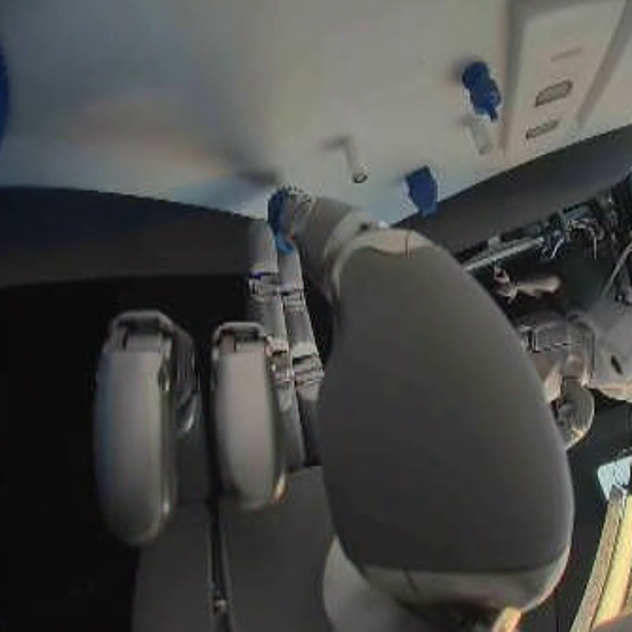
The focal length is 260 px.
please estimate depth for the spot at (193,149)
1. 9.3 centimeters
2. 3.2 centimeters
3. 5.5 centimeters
1
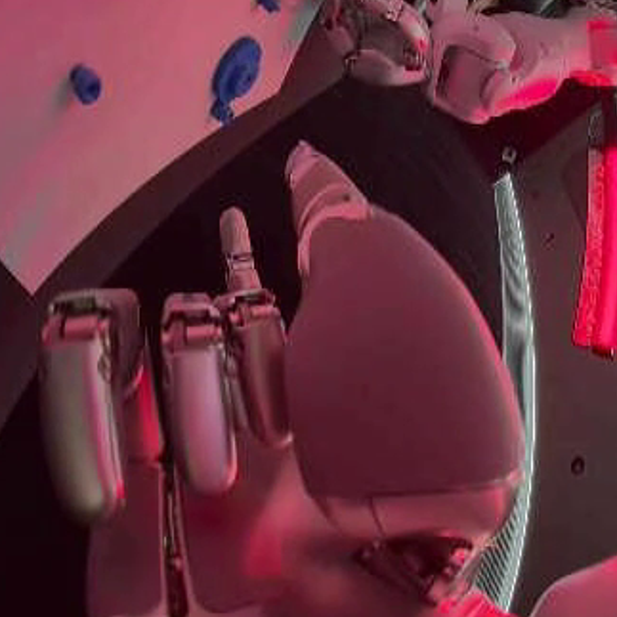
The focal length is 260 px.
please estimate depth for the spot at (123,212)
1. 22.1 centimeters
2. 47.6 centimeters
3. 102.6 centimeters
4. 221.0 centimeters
1
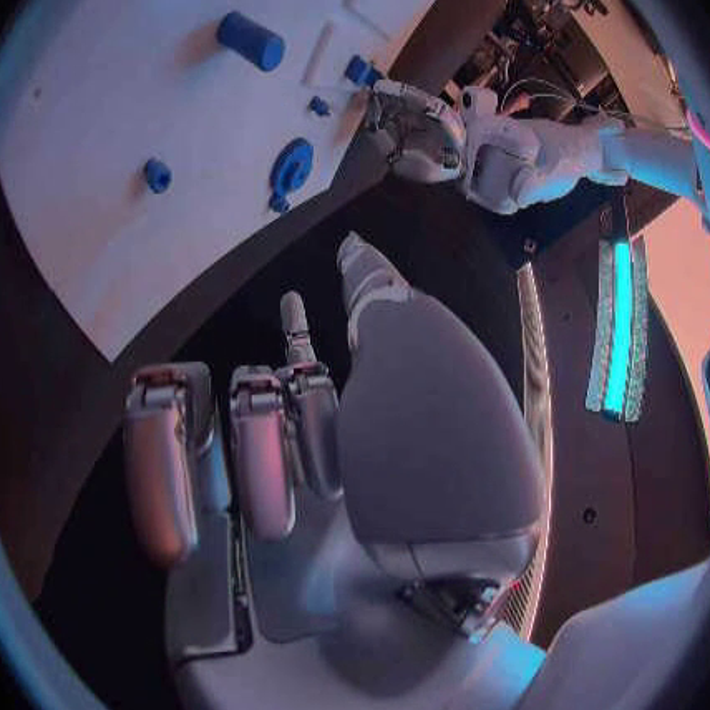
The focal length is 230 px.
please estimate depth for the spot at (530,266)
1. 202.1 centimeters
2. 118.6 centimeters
1
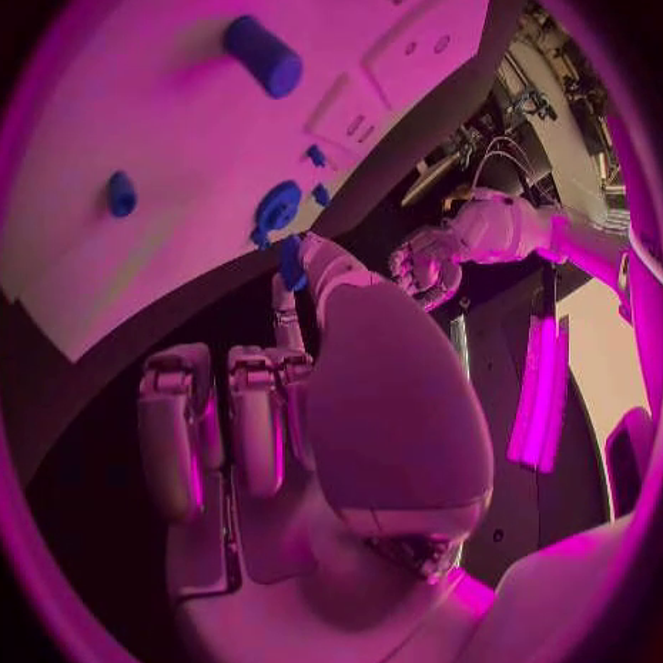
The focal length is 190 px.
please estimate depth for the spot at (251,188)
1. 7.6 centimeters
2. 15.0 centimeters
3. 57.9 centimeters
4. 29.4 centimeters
2
